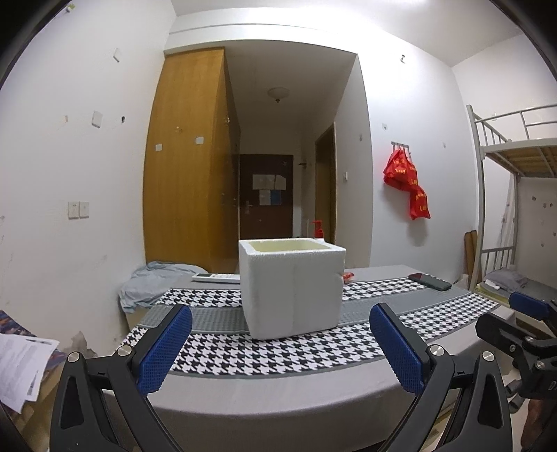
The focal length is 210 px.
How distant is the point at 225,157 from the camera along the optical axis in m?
2.192

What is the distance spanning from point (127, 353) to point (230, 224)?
3009 millimetres

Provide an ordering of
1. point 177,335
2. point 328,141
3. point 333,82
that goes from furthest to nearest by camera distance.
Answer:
1. point 328,141
2. point 333,82
3. point 177,335

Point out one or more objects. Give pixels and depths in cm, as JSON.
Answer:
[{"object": "grey table", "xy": [278, 393], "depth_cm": 23.2}, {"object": "remote", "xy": [216, 276], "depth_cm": 67.5}, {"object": "white foam box", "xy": [291, 287], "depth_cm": 35.2}]

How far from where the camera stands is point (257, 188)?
4054 millimetres

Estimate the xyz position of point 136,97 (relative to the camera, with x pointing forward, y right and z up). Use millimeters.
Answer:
(1058, -1082, 1088)

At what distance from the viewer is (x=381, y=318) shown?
0.314ft

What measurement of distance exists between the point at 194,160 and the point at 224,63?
1.063m

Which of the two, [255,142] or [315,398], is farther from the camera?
[255,142]

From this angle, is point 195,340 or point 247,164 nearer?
point 195,340

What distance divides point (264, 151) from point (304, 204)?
132.0 centimetres

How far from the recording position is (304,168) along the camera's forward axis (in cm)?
382.7

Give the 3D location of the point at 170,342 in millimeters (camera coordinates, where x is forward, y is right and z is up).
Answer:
(83, -51, -47)

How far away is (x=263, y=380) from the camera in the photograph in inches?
10.06

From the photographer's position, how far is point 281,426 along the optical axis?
0.636ft

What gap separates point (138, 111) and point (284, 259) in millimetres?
1714

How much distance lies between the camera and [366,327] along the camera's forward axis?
390mm

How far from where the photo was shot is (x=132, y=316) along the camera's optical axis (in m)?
1.068
